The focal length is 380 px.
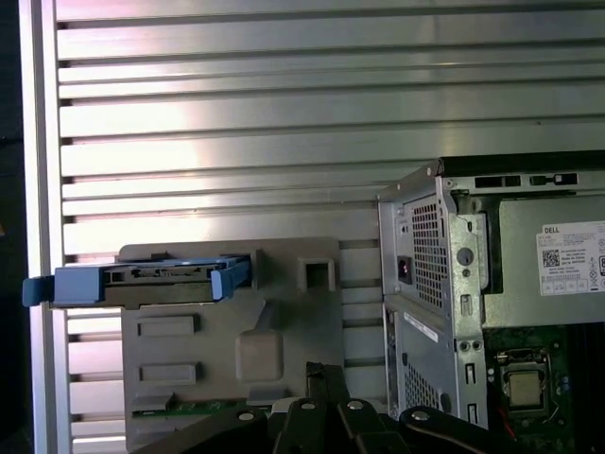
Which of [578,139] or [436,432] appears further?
[578,139]

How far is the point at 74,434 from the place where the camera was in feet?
1.207

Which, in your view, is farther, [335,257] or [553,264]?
[335,257]

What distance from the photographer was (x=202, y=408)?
0.350 metres

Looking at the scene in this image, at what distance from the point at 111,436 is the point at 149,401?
0.067m

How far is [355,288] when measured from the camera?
37.8cm

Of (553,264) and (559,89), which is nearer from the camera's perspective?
(553,264)

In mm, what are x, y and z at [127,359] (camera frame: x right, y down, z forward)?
(-172, 125, 363)

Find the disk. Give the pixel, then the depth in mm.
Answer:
(156, 280), 221 mm

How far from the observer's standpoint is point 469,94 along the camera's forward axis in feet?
1.269

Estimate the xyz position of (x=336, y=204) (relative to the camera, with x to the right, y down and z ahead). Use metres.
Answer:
(0.034, -0.027, 0.380)

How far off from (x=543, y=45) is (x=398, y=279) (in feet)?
0.962

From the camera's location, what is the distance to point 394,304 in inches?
12.87

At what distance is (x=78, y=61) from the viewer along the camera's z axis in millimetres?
380

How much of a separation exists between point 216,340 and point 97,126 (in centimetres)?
24.9

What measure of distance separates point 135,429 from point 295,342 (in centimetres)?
17.7

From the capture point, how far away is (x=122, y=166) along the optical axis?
14.87 inches

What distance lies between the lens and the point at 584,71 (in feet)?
1.279
